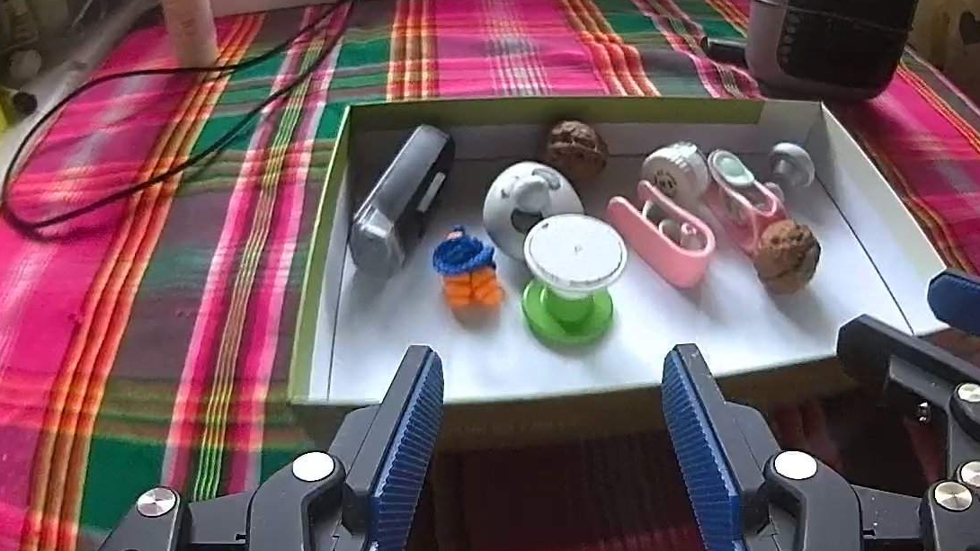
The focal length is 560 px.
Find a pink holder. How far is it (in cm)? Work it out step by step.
Location: (669, 236)
Edges: (640, 256), (683, 208)
Size in pixels = sqrt((683 - 640)**2 + (256 - 208)**2) = 64 px
Actual size ~ 2.6 cm
Distance = focal length * actual size / size in pixels = 560 * 2.6 / 64 = 22.8 cm
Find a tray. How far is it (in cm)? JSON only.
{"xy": [769, 346], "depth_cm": 19.7}
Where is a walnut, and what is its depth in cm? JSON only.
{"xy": [788, 253], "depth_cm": 20.1}
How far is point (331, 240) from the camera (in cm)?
19.3
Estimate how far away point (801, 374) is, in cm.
15.7
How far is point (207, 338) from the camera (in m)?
0.179
